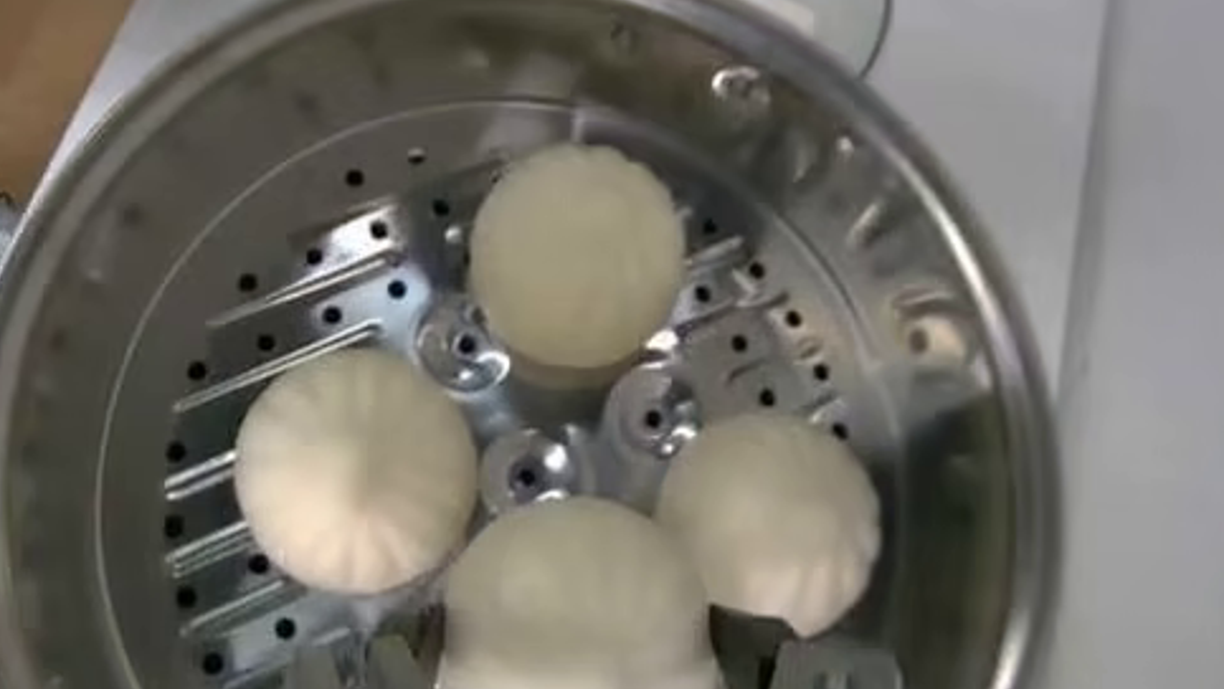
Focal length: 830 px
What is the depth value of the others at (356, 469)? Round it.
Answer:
24 cm
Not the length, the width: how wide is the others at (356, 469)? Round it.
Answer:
7 cm
